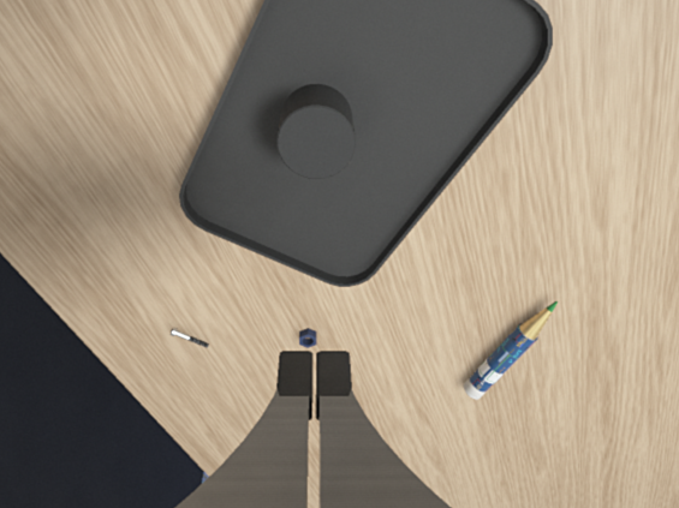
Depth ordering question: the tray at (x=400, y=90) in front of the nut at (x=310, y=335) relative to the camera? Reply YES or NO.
YES
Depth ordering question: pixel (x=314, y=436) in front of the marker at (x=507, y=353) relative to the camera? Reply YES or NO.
NO
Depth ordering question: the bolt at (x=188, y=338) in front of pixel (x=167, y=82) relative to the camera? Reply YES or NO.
NO
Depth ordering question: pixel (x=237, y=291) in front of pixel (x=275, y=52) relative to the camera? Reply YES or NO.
NO
